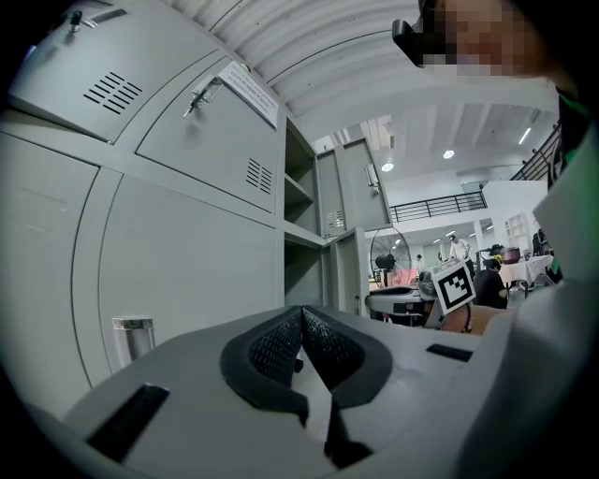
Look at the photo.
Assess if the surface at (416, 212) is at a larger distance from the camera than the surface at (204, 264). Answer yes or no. yes
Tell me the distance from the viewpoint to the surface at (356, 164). 51.7 centimeters
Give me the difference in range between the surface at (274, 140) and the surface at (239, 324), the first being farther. 26.0 centimeters
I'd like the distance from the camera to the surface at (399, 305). 20.0 centimeters
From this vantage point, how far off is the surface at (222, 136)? 20.2 centimeters
